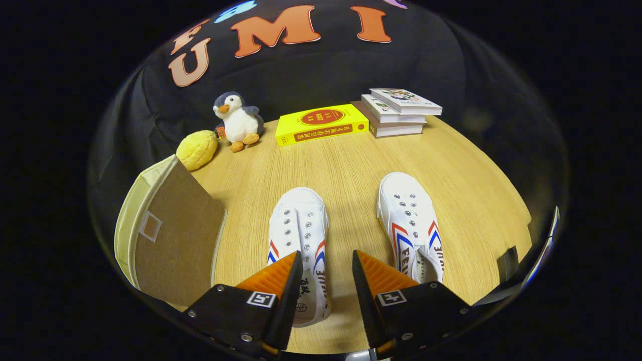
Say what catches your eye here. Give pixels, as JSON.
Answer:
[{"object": "box", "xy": [168, 225]}]

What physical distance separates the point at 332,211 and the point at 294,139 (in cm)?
27.7

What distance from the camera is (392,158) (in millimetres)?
352

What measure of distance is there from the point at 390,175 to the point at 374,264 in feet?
0.588

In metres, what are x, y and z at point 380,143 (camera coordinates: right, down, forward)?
(0.144, -0.133, 0.404)

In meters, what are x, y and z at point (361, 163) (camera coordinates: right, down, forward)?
(0.078, -0.059, 0.354)

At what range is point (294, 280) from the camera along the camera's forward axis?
0.335ft

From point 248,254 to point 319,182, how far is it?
207 millimetres

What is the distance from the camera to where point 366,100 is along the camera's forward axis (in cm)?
49.9

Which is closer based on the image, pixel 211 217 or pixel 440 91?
pixel 211 217

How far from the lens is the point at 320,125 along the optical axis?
0.434 metres

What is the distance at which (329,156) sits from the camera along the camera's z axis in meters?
0.386

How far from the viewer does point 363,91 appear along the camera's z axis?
1.950ft

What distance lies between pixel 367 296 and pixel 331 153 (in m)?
0.360

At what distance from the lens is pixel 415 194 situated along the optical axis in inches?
8.65

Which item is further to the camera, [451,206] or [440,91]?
[440,91]

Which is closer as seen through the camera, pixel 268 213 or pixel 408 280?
pixel 408 280

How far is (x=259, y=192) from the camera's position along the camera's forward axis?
0.330 metres
